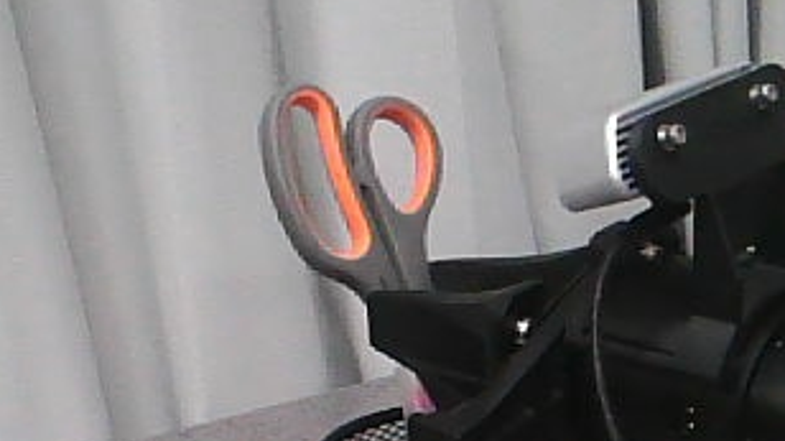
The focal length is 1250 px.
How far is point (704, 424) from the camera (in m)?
0.340
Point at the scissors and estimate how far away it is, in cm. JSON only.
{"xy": [386, 256], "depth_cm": 43.9}
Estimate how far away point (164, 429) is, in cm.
72.8
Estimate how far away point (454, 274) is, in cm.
44.1
